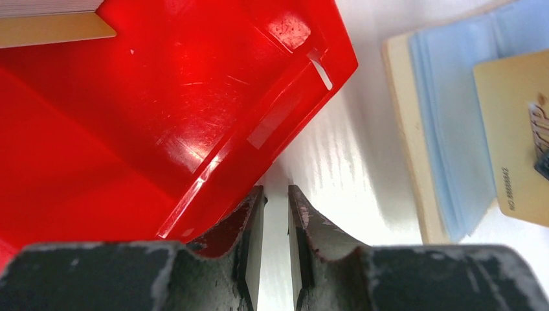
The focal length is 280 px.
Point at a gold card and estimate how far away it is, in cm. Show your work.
Pixel: (511, 79)
Opposite edges: (511, 57), (511, 216)
Apparent size = 216 − 57 = 159 px
Real size ≈ 7.9 cm
Depth = focal length × real size ÷ apparent size = 280 × 7.9 ÷ 159 = 13.9 cm
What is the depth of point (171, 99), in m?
0.147
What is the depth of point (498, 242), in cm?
15.9
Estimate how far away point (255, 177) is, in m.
0.152
